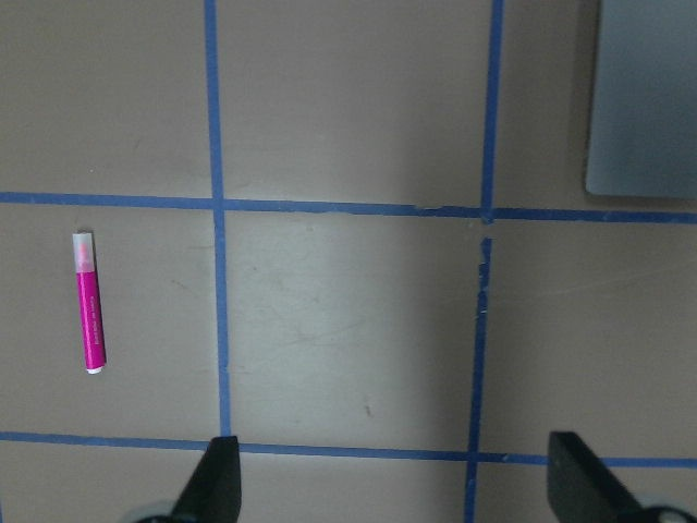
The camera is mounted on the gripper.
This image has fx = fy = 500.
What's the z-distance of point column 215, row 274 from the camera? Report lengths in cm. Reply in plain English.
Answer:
Point column 215, row 274 sits 46.8 centimeters from the camera.
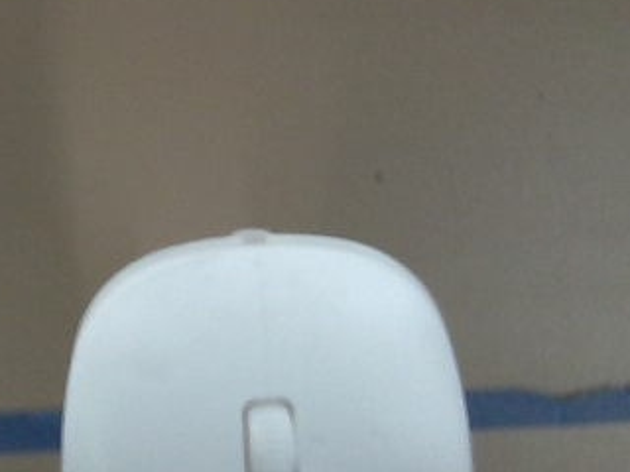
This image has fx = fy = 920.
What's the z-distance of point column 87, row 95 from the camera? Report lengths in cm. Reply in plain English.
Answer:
Point column 87, row 95 sits 19.0 centimeters from the camera.
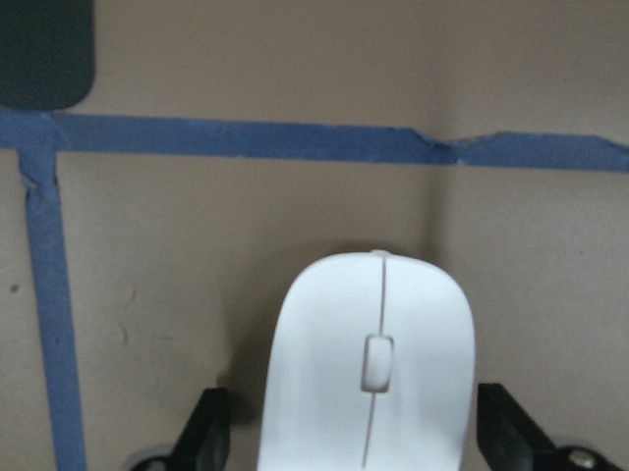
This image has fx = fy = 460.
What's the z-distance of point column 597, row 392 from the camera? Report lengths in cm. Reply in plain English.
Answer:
Point column 597, row 392 sits 15.1 centimeters from the camera.
